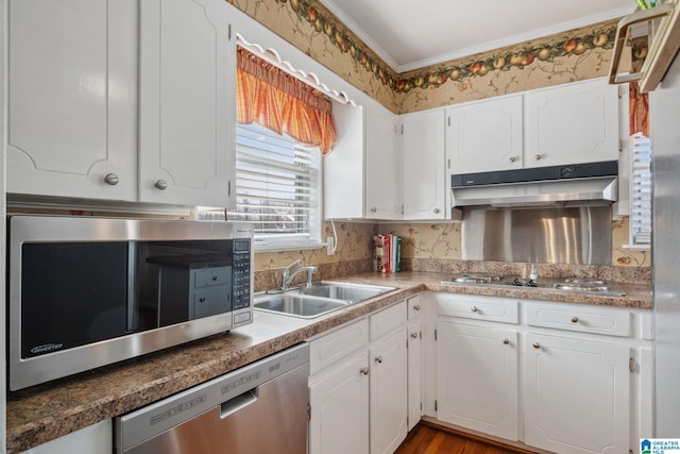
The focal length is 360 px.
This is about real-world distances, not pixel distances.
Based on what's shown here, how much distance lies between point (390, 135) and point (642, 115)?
1.52 metres

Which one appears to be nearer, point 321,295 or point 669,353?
point 669,353

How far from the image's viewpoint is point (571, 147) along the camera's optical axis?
2197 millimetres

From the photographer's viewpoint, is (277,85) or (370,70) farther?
(370,70)

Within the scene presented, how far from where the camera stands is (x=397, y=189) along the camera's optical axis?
9.05ft

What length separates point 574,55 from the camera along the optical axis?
239cm

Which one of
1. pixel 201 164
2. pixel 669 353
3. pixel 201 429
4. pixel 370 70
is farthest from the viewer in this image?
pixel 370 70

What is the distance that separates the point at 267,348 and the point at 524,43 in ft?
8.80

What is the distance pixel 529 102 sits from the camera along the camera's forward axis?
2320mm

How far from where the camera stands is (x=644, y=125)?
6.91 feet

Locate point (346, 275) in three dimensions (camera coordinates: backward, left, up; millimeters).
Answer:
(-2602, -50, -357)

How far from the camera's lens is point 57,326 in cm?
77

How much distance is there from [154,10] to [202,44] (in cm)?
17

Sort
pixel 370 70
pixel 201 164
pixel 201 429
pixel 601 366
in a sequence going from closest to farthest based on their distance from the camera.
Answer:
1. pixel 201 429
2. pixel 201 164
3. pixel 601 366
4. pixel 370 70

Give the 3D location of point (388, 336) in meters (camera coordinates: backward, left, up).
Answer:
(-1.88, -0.26, -0.58)

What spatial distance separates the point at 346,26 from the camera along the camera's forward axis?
7.48 feet

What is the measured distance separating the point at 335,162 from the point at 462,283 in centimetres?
116

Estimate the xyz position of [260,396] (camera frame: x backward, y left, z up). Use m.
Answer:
(-1.07, 0.24, -0.51)

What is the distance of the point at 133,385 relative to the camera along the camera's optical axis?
0.79m

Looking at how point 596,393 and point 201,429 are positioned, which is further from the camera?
point 596,393

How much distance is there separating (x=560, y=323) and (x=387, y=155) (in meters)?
1.52

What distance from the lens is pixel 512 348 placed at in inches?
79.9

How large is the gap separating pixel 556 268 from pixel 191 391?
2444mm
